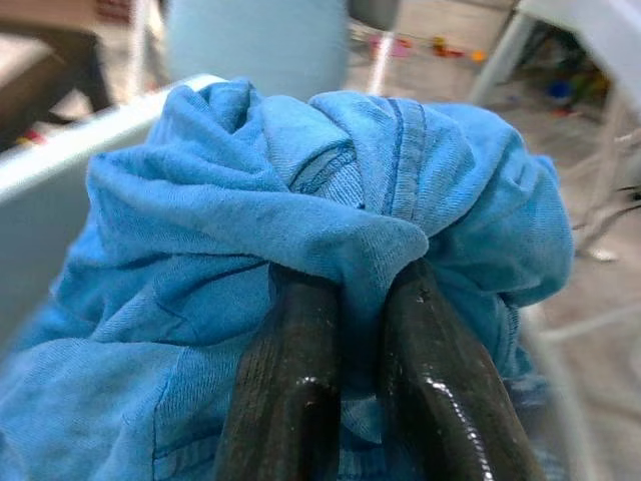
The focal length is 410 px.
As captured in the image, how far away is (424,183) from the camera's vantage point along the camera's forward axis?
9.1cm

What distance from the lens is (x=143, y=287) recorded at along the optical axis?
0.111m

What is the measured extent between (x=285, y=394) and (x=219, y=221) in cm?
4.0

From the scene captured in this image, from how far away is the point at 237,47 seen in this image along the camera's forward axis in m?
0.639

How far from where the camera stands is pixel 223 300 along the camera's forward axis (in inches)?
3.95

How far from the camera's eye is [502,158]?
10.3 centimetres

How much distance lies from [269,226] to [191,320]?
1.67 inches

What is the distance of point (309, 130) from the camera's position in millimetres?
100

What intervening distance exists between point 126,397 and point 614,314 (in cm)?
88.8

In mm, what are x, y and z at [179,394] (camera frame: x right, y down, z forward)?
(-32, 35, 91)

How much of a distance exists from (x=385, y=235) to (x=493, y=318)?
57 millimetres

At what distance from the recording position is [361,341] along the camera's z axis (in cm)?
7.5

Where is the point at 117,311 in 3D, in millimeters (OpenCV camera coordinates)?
(-58, 20, 116)

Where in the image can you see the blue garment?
[301,191]

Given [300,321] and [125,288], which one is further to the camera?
[125,288]

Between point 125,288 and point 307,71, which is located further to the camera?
point 307,71

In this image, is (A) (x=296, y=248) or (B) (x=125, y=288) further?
(B) (x=125, y=288)

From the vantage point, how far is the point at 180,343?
4.10 inches
